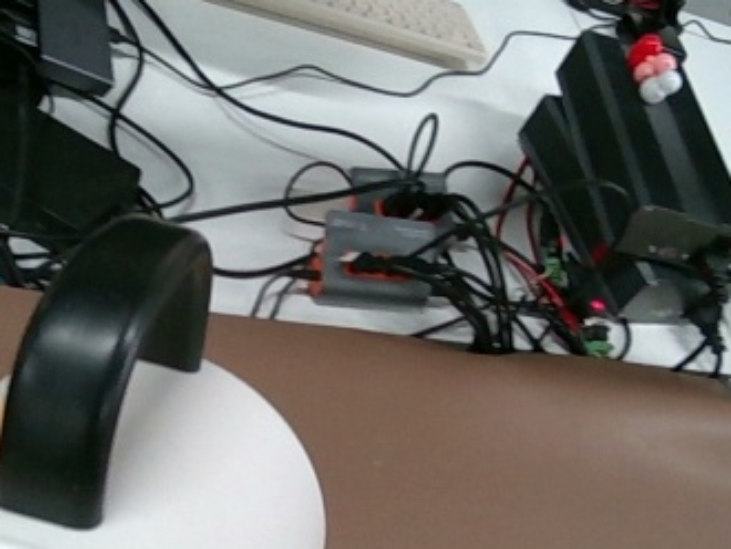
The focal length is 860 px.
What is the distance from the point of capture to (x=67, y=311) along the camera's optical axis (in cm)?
11.7

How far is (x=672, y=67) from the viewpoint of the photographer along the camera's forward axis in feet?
2.681

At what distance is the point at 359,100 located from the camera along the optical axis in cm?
85.8

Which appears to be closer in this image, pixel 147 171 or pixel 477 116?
pixel 147 171

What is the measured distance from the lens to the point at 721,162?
2.626 ft

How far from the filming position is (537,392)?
0.675 metres

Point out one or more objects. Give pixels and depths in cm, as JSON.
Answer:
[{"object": "white cup", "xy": [171, 512], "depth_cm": 12.9}]

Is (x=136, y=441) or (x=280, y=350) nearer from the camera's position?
(x=136, y=441)

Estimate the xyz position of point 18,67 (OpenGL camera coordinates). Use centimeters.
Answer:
(-25.7, 15.2, -64.2)

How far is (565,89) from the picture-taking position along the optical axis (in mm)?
866

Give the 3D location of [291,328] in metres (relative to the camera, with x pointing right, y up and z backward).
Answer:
(-0.054, -0.040, -0.618)

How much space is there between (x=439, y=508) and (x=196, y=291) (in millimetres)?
448

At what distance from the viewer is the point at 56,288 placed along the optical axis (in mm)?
121

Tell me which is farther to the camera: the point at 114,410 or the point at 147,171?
the point at 147,171

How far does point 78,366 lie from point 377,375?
1.688ft

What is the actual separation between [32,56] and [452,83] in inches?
17.99

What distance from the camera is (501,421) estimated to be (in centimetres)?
64.0

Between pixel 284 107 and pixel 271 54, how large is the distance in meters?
0.076
